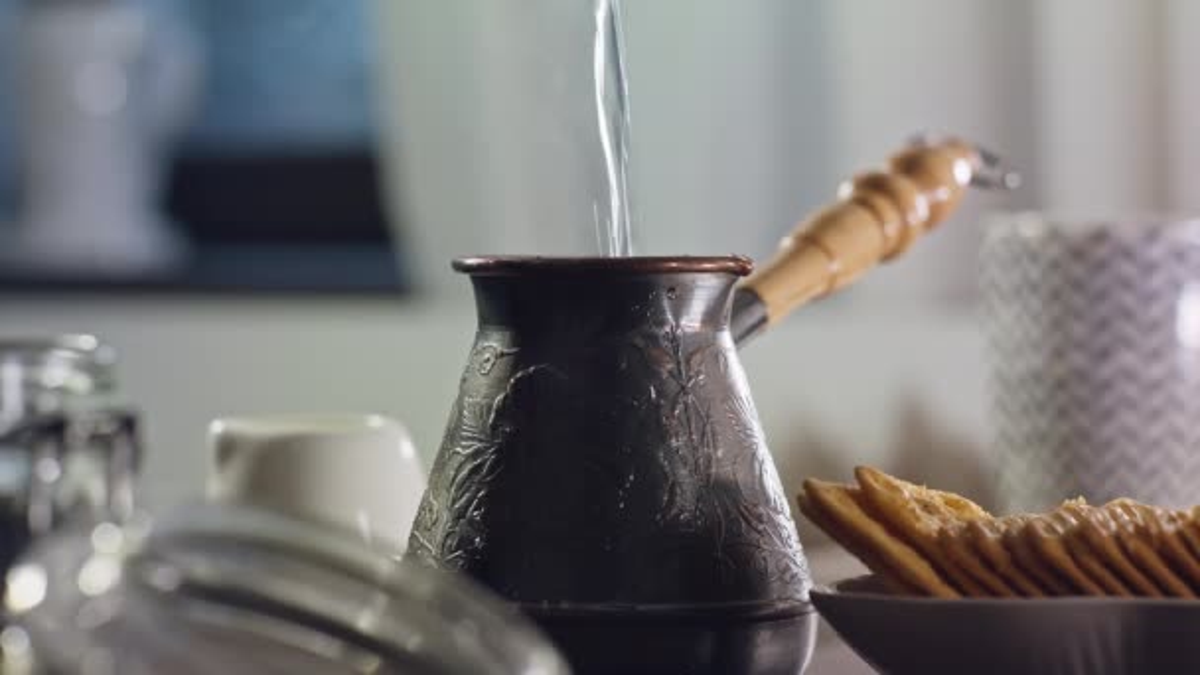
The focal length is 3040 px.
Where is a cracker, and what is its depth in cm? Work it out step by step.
Pixel: (877, 535)
Endpoints: (806, 480), (958, 597)
Size in pixels = sqrt((958 - 806)^2 + (597 - 480)^2) = 192 px
Physical size ≈ 4.3 cm
Distance from the camera = focal length * physical size / size in pixels = 3040 * 4.3 / 192 = 68.1 cm
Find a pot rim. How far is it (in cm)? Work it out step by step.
Pixel: (599, 263)
Endpoints: (452, 263), (752, 263)
Size in pixels = 752 - 452 = 300 px
Physical size ≈ 7.0 cm
Distance from the camera = focal length * physical size / size in pixels = 3040 * 7.0 / 300 = 70.9 cm
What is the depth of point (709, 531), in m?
0.693
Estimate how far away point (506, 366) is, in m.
0.715
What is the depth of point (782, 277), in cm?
82.4
